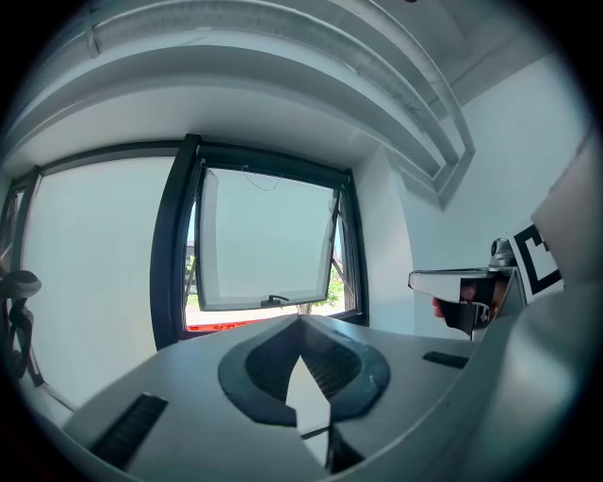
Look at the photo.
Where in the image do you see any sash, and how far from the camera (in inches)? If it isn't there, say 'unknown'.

268,240, 31.3 inches

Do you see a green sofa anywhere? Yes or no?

No

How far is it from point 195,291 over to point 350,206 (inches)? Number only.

39.8

